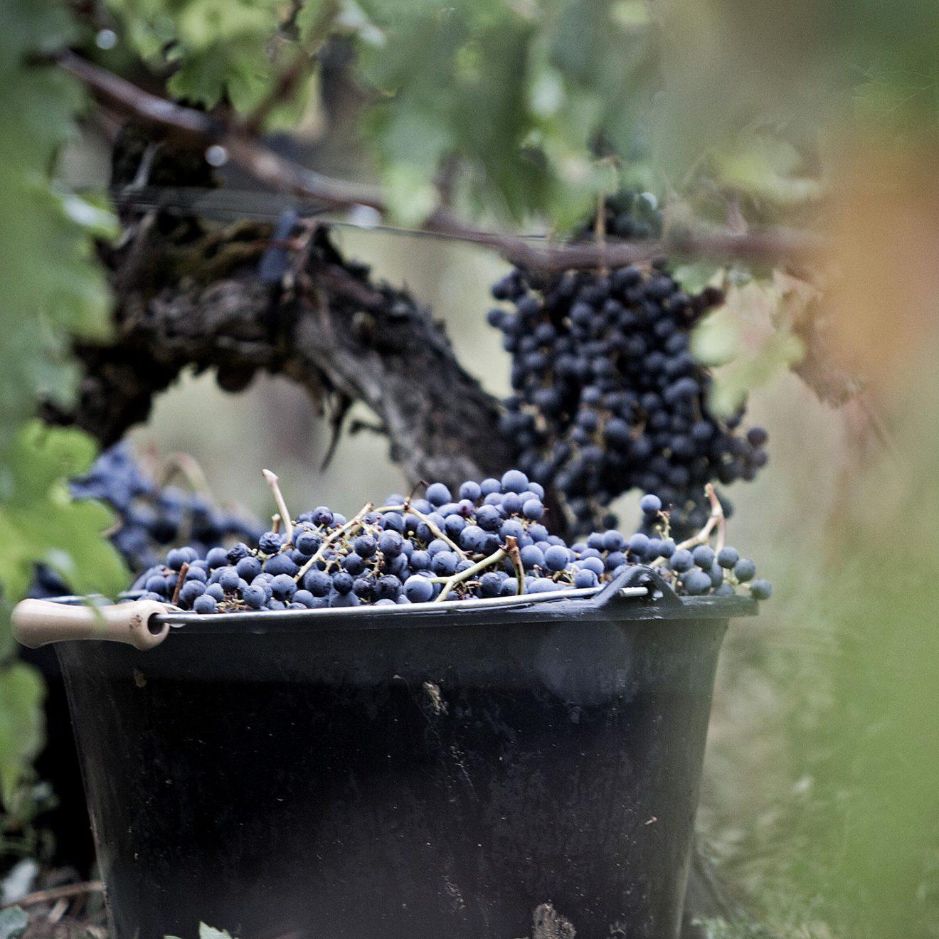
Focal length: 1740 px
The range from the camera to the metal bucket handle at [166, 618] is 89.3 centimeters.
